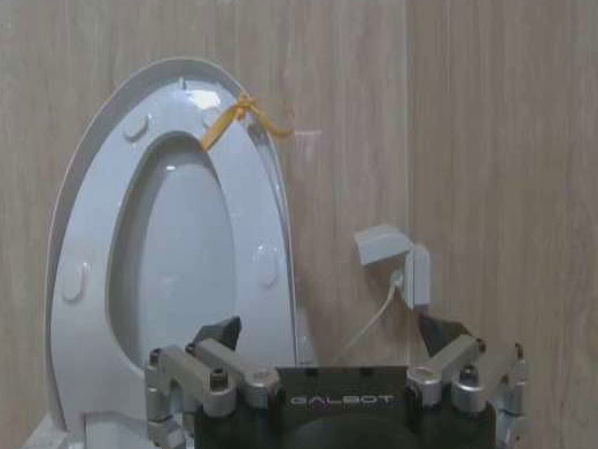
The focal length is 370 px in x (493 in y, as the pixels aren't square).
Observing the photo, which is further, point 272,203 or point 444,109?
point 444,109

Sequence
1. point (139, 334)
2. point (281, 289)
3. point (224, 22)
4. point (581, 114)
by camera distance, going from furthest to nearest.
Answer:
point (224, 22) → point (139, 334) → point (281, 289) → point (581, 114)

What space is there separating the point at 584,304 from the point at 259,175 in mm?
446

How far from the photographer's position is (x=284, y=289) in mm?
568

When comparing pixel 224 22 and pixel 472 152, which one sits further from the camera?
pixel 224 22

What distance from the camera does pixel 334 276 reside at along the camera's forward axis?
0.952 metres

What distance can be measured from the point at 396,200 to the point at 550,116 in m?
0.527

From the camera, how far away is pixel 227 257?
643 millimetres

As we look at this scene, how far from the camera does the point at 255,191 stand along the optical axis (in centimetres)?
59.9

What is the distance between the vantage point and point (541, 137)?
43.0 centimetres

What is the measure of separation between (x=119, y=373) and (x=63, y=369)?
85mm

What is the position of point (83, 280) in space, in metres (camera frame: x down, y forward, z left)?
(0.064, 0.580, 0.327)

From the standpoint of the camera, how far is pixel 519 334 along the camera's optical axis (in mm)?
484

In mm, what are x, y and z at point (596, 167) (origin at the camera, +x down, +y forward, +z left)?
(-43, 352, -298)

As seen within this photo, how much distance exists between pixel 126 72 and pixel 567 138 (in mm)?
886

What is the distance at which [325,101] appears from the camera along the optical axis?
0.911 meters

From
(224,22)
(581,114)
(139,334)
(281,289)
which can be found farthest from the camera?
(224,22)

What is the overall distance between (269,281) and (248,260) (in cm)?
4.1

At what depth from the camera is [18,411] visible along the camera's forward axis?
0.961 m

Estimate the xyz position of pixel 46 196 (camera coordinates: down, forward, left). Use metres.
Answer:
(-0.051, 0.921, 0.608)

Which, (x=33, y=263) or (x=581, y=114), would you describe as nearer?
(x=581, y=114)

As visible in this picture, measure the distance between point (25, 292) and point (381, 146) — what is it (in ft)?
3.018

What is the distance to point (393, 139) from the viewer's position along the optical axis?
0.923 meters
